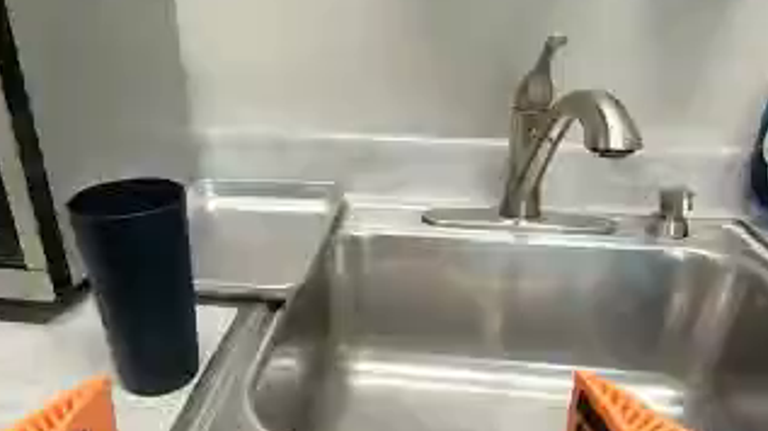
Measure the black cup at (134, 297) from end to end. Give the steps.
Actual size ≈ 18.1 cm
Opposite edges: (125, 179), (143, 394)
Apparent size = √((143 - 125)² + (394 - 179)²) = 216 px
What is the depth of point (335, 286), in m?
0.76
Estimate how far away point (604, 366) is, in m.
0.78
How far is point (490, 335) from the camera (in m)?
0.80
